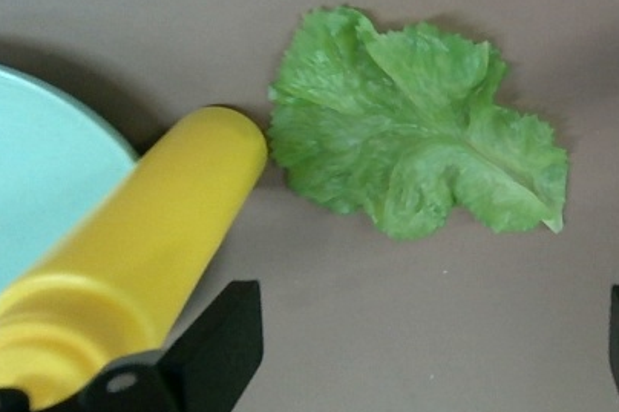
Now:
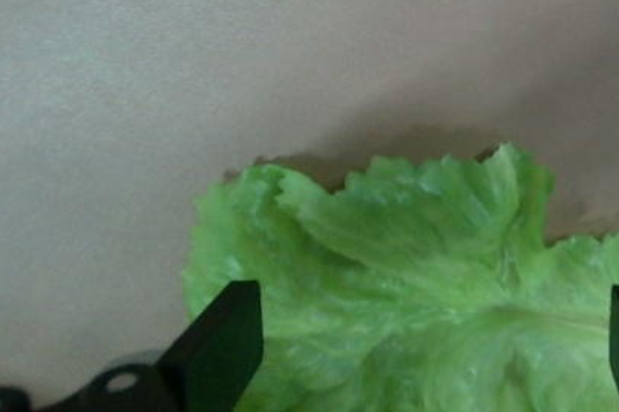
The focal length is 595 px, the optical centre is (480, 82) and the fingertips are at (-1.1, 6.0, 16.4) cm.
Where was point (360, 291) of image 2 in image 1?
[377, 99]
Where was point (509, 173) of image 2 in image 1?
[485, 57]
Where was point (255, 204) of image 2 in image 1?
[336, 29]
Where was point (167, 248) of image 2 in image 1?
[273, 38]
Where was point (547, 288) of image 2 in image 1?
[483, 132]
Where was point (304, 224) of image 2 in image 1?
[368, 45]
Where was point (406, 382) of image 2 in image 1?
[381, 165]
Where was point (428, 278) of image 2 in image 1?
[422, 101]
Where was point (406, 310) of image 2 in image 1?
[398, 120]
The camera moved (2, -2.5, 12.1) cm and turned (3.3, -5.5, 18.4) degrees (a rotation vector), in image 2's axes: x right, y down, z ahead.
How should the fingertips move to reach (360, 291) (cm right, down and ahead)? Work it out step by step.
In image 1: (377, 99)
Lens distortion: small
Corrected for the turn = (377, 99) rotated by (-3.3, 5.5, -18.4) degrees = (450, 155)
Disparity in y = 155 - 291 = -136 px
Pixels from centre = 155 - 82 = 73 px
Depth = (focal length · move down - pixels from centre · move ahead) / disparity = (595 · (-2.5) - 73 · 12.1) / (-136) = (-1487.5 - 883.3) / (-136) = -2370.8 / (-136) = 17.4 cm
Right of the camera = (x - centre x) · depth / focal length = (360 - 480) · 17.4 / 595 = -3.5 cm
Down from the camera = (y - centre y) · depth / focal length = (291 - 82) · 17.4 / 595 = 6.1 cm
From the fingertips = (right, down, depth) - fingertips = (-3.5, 6.1, 17.4) - (-1.1, 6.0, 16.4) = (-2.4, 0.1, 1.0) cm
If I closed now, would that point be between the fingertips? maybe
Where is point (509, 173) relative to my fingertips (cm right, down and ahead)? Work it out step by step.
In image 1: (485, 57)
Lens distortion: small
Corrected for the turn = (485, 57) rotated by (-3.3, 5.5, -18.4) degrees = (539, 81)
Disparity in y = 81 - 173 = -92 px
Pixels from centre = 81 - 82 = -1 px
Depth = (focal length · move down - pixels from centre · move ahead) / disparity = (595 · (-2.5) - (-1) · 12.1) / (-92) = (-1487.5 - (-12.1)) / (-92) = -1475.4 / (-92) = 16.0 cm
Right of the camera = (x - centre x) · depth / focal length = (509 - 480) · 16.0 / 595 = 0.8 cm
Down from the camera = (y - centre y) · depth / focal length = (173 - 82) · 16.0 / 595 = 2.4 cm
From the fingertips = (right, down, depth) - fingertips = (0.8, 2.4, 16.0) - (-1.1, 6.0, 16.4) = (1.9, -3.6, -0.4) cm
If I closed now, would that point be between the fingertips? no
